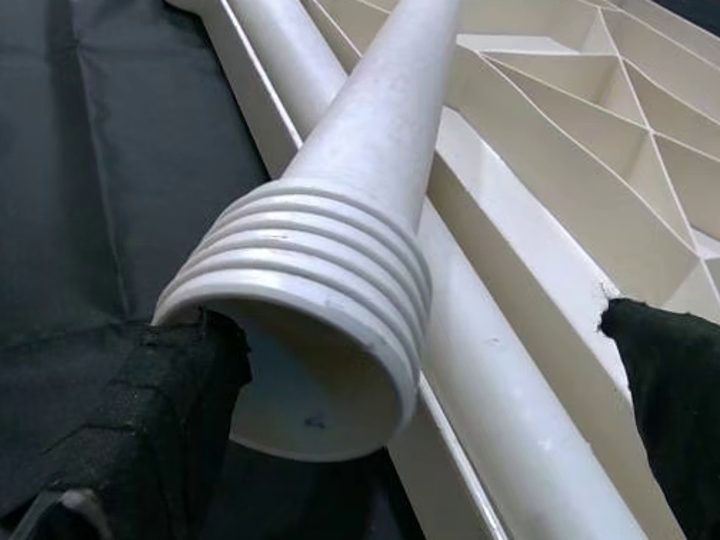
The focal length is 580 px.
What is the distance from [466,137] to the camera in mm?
279

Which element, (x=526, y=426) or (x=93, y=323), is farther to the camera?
(x=93, y=323)

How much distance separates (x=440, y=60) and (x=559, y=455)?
12.1 centimetres

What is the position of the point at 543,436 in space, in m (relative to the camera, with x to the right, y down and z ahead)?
(0.038, 0.035, 0.118)

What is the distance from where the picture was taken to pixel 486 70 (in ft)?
0.929

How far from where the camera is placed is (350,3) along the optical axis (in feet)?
1.047

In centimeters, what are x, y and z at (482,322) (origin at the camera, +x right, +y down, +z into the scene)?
(3.0, 1.3, 13.8)

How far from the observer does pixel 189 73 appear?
0.947 ft

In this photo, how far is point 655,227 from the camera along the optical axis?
204 millimetres

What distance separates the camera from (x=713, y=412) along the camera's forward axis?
0.235ft

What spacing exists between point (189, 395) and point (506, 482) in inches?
2.80

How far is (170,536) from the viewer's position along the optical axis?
71mm

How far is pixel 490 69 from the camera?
0.281m

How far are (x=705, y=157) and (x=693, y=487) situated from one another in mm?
217

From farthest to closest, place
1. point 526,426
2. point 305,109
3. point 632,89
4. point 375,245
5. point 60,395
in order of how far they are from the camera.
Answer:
point 632,89 → point 305,109 → point 60,395 → point 526,426 → point 375,245

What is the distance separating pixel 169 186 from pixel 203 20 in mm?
149

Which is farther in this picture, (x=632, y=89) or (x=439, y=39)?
(x=632, y=89)

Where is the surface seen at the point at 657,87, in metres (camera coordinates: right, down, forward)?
(0.159, -0.097, 0.298)

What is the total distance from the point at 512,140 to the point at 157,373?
23.2 centimetres

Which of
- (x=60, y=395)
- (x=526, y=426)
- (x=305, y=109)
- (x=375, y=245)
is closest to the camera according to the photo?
(x=375, y=245)

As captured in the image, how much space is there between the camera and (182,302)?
8.4 cm

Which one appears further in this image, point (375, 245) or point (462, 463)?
point (462, 463)

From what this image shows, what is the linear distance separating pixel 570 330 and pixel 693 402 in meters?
0.076
